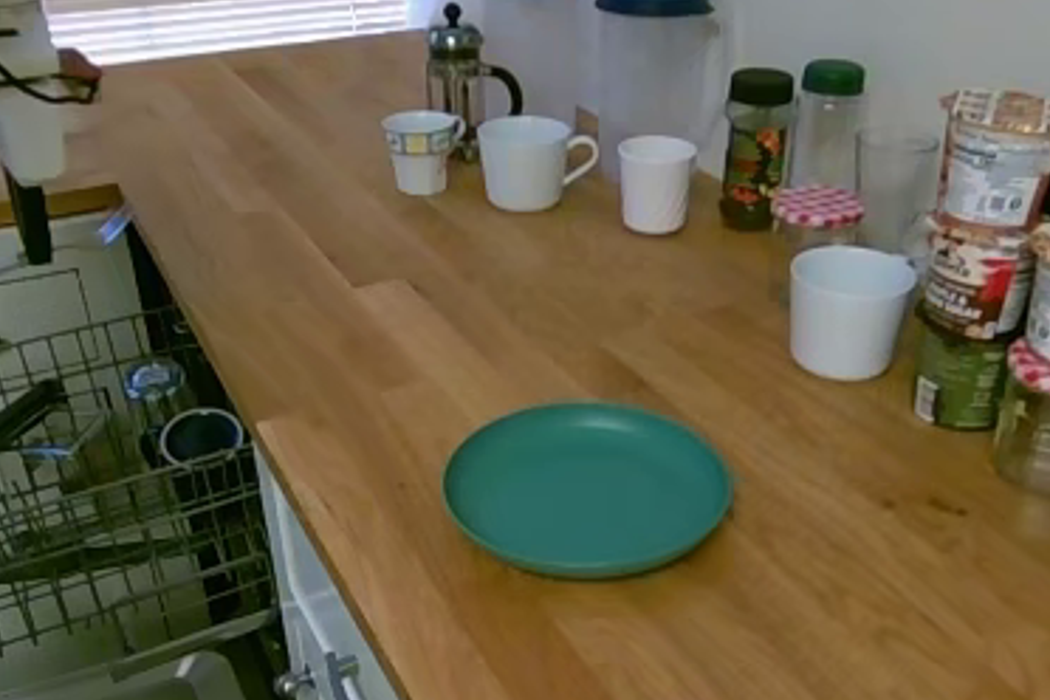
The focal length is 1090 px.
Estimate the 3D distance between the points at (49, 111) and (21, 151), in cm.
3.8
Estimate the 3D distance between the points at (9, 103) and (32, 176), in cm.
5.7
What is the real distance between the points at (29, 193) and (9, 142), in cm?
10.6
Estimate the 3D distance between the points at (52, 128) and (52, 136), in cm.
0.6
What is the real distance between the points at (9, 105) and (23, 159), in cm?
4.0
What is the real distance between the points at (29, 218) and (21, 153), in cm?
11.8
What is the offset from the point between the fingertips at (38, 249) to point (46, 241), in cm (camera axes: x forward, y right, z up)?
-1.1, 1.3, 0.6
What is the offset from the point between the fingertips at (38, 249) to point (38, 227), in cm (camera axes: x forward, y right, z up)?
-2.3, 1.1, 1.6
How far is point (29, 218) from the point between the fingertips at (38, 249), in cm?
3.9
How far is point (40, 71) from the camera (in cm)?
83.2
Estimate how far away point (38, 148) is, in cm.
84.4
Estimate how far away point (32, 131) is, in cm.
83.7
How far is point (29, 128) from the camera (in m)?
0.835
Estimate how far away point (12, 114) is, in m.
0.826
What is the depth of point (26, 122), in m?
0.833
